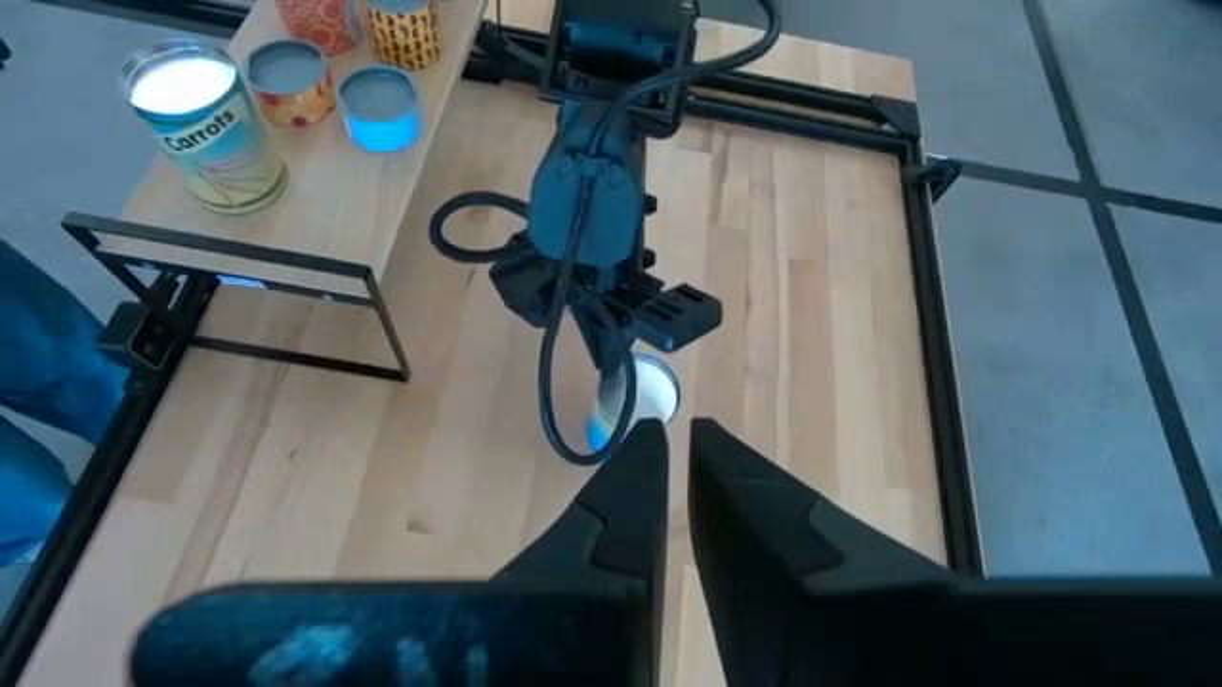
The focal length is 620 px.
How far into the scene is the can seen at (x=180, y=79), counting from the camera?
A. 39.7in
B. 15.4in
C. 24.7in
B
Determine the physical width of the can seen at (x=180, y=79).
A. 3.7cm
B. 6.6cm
B
